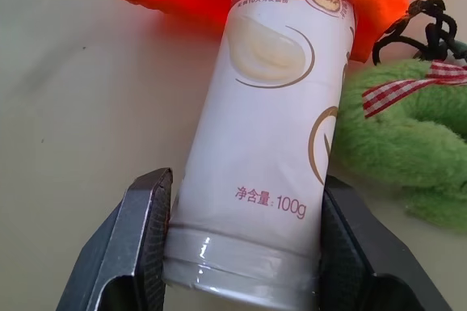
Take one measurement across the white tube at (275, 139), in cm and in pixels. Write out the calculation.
Physical size ≈ 3.6 cm
Edges: (198, 129), (330, 146)
Apparent size = √((330 − 198)² + (146 − 129)²) = 133 px
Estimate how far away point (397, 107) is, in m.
0.103
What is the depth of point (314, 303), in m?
0.072
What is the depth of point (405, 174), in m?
0.099
